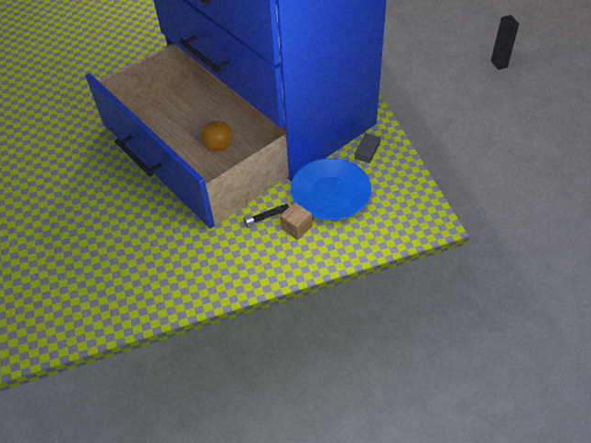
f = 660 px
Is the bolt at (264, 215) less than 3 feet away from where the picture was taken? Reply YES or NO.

NO

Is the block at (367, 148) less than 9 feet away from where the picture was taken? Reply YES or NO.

YES

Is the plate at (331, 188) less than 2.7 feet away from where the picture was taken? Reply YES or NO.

NO

